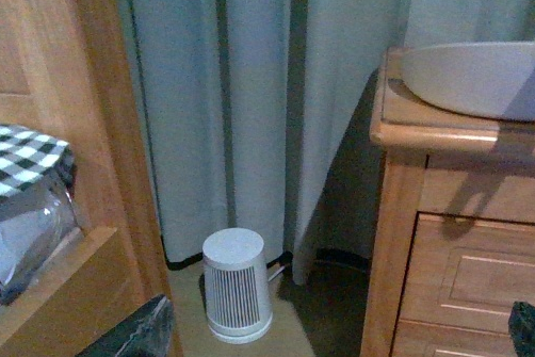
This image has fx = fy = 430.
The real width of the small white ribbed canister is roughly 4.7 inches.
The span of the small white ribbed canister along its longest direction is 8.9 inches.
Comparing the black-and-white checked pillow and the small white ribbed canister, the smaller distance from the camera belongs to the black-and-white checked pillow.
